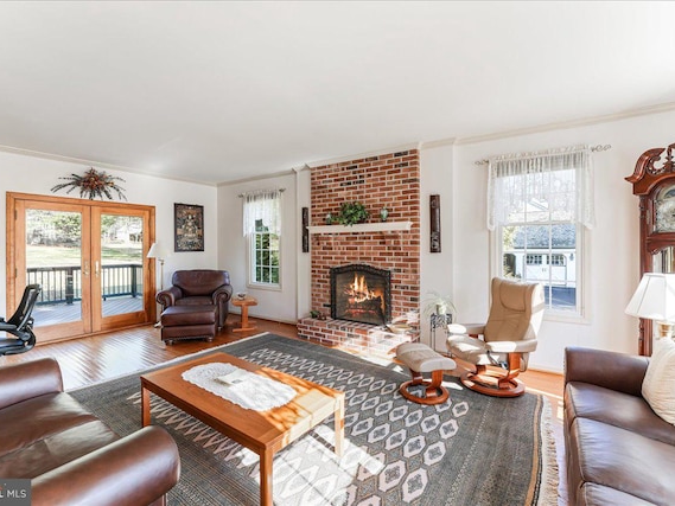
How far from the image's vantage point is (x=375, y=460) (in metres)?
1.93

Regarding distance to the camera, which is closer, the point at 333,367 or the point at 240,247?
the point at 333,367

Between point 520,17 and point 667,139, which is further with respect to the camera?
point 667,139

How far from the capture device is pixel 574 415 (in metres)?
1.72

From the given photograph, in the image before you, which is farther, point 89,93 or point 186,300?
point 186,300

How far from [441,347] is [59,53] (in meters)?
4.33

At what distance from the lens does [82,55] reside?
2053 millimetres

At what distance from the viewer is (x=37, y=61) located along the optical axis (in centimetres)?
211

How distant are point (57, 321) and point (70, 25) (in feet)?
13.7

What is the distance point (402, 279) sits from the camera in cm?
413

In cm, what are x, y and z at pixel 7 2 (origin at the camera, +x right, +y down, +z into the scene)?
(-170, -129, 161)

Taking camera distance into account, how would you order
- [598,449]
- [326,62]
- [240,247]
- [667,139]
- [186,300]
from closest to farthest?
[598,449], [326,62], [667,139], [186,300], [240,247]

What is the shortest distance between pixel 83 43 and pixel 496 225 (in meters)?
3.84

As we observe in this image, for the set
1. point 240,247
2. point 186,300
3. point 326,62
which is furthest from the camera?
point 240,247

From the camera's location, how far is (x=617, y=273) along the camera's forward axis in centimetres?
313

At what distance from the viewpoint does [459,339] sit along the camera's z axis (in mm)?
3018

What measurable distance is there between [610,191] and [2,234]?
6.81 m

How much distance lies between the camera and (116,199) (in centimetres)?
490

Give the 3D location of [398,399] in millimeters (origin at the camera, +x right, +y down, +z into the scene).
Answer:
(493, 1211, 2659)

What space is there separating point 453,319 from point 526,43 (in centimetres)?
277

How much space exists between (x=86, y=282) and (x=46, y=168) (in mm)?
1630

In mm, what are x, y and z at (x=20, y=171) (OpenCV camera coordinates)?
(-4078, -1050, 4020)

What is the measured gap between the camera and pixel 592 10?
1.75 m
